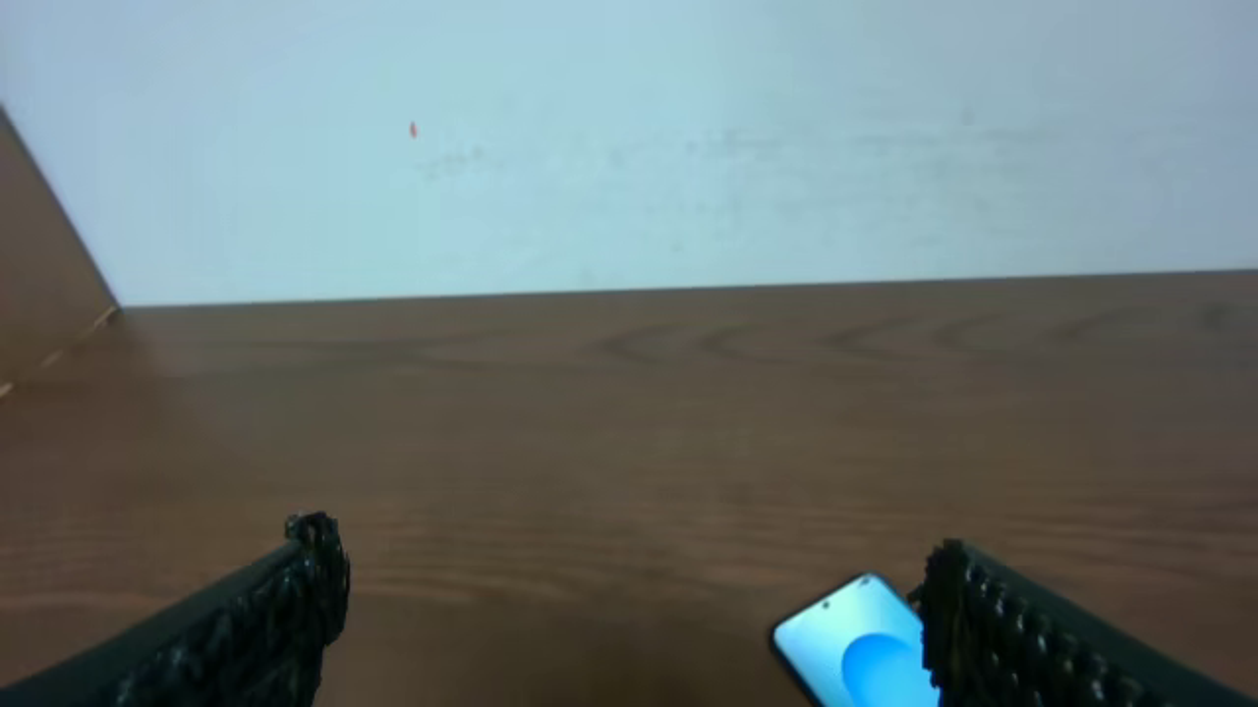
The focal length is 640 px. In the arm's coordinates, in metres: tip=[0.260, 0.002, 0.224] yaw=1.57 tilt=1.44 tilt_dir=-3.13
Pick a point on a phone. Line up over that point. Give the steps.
Phone: pixel (850, 641)
Spot straight below the gripper: below the picture
Gap right in the picture ≈ 0.100 m
Gap up in the picture ≈ 0.126 m
Picture right, in the arm's axes = (cos(yaw), sin(yaw)) = (cos(1.57), sin(1.57)) = (0.001, 1.000)
Picture up, in the arm's axes = (-sin(yaw), cos(yaw)) = (-1.000, 0.001)
Move = gap right × picture right + gap up × picture up = 0.100 × (0.001, 1.000) + 0.126 × (-1.000, 0.001) = (-0.126, 0.100) m
New position = tip + move = (0.260, 0.002) + (-0.126, 0.100) = (0.134, 0.102) m
Distance to move = √((-0.126)² + 0.100²) = 0.161 m
Lined up before the move (within 0.02 m)? 0.161 ≥ 0.02, so no
